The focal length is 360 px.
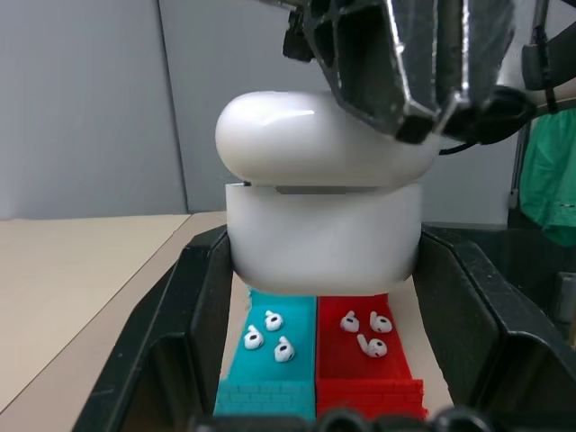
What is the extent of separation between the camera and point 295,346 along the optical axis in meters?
0.30

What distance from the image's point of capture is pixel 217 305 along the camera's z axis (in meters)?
0.08

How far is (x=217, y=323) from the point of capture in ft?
0.25

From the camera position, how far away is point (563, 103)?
0.29 meters

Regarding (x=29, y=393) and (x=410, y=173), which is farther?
(x=29, y=393)

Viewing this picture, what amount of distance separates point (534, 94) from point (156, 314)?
0.34 meters

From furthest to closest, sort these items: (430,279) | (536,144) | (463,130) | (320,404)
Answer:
(536,144)
(320,404)
(430,279)
(463,130)

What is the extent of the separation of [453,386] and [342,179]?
4.8 centimetres

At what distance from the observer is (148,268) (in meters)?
0.49

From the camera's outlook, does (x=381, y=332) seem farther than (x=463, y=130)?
Yes

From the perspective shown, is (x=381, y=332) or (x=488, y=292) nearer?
(x=488, y=292)

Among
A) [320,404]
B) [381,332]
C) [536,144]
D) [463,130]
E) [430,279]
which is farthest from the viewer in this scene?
[536,144]

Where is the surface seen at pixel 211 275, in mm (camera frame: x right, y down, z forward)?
(-16, 12, 75)

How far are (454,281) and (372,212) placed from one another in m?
0.02

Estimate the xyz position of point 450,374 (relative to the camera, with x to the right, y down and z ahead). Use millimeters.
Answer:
(33, 32, 72)

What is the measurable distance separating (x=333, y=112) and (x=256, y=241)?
36 millimetres

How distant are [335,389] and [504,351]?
18.2cm

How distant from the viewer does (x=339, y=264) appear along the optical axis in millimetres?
85

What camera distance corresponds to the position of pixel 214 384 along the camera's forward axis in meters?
0.07

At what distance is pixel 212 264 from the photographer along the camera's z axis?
78 millimetres

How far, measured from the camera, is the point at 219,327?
78 mm

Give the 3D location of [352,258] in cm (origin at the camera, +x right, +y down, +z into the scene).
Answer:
(1.5, 1.0, 8.5)

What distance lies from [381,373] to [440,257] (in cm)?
21.7
